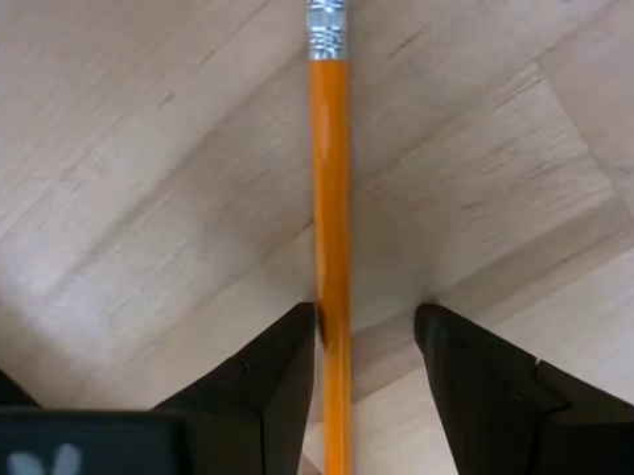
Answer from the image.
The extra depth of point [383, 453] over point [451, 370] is 3.2 cm.
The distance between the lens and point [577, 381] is 6.2 cm.
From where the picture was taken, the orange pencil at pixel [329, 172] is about 8.2 cm away.
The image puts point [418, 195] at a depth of 8.5 cm.
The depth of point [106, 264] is 9.7 cm.
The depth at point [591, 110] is 7.6 cm.
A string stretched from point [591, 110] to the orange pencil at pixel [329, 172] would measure 4.9 cm.
